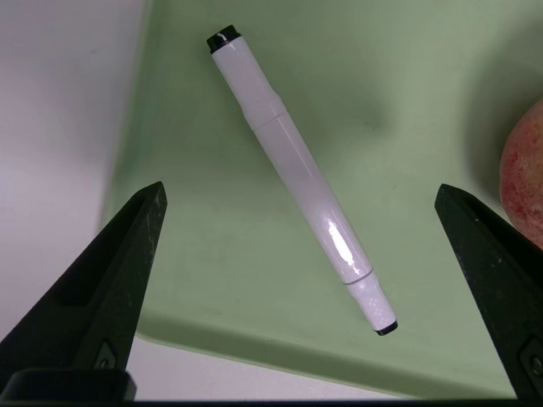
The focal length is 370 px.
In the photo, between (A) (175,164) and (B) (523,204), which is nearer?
(B) (523,204)

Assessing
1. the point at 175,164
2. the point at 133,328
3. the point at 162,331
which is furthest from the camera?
the point at 162,331

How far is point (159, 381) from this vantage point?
197 millimetres

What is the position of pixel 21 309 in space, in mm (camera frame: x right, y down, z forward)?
(-123, 52, 178)

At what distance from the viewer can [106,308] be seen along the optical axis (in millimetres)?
76

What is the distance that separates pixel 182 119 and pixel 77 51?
0.155 feet

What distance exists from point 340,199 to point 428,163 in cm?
4.2

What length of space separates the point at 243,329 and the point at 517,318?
13.1 cm

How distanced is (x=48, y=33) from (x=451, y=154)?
0.563 ft

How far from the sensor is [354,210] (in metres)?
0.167

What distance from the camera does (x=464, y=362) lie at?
20.0 cm

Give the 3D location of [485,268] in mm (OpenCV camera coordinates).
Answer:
(56, 17, 94)

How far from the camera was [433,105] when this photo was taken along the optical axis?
0.500 ft

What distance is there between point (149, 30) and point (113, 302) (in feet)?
0.354

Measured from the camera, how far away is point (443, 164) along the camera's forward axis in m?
0.161

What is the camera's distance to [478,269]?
9.8 centimetres

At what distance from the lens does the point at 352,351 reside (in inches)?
7.62

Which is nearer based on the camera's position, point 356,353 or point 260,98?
point 260,98

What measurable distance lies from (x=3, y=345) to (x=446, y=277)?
0.179 metres

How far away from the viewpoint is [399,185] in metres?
0.164

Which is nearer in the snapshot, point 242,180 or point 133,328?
point 133,328

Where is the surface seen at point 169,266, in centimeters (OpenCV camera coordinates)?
(-4.8, 3.0, 17.1)

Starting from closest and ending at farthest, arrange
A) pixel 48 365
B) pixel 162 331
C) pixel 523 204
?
pixel 48 365 < pixel 523 204 < pixel 162 331
